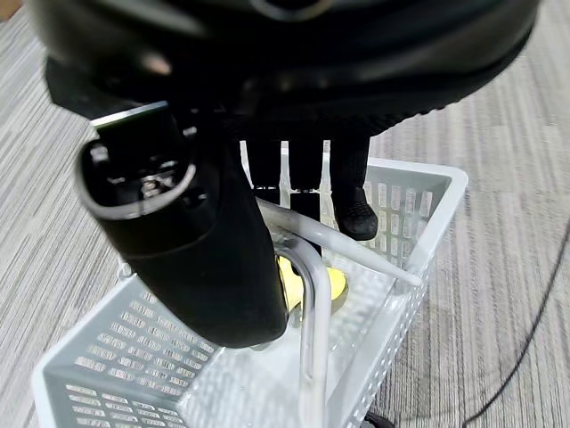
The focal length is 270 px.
> I want to know how far point (x=540, y=42) is from point (x=7, y=368). In inches, please.
roughly 73.6 inches
> How far do you reckon point (x=538, y=235) is from point (x=194, y=344), in inches?
Best guess: 27.8 inches.
> Am I right that point (x=74, y=144) is closer to the camera than point (x=538, y=235), or not? Return a boolean.
false
> Find the distance between point (x=234, y=223) and the camera. In inches, please.
Its depth is about 2.5 inches.
